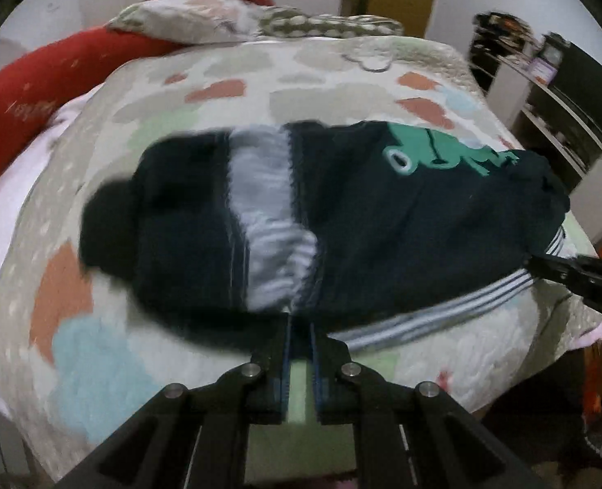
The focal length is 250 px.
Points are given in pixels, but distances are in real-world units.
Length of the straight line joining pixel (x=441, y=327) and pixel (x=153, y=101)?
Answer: 436 millimeters
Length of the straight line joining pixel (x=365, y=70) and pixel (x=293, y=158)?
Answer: 378 millimeters
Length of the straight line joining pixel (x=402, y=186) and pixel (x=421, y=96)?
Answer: 288 millimeters
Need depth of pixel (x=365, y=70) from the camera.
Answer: 380 millimeters
